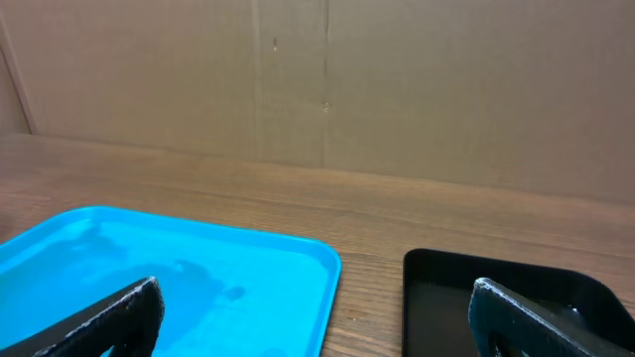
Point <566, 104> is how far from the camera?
approx. 50.5 cm
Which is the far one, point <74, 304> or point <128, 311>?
point <74, 304>
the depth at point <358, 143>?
approx. 61.9 cm
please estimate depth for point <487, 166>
approx. 57.3 cm
